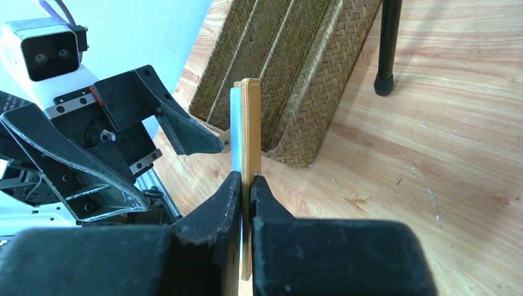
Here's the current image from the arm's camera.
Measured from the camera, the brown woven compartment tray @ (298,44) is 0.36 m away.
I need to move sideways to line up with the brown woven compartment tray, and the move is 0.06 m right.
